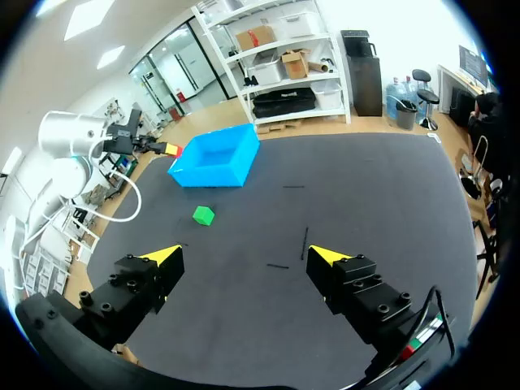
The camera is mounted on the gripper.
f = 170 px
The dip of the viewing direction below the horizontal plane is 47 degrees.
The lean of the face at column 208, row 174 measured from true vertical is 1 degree.
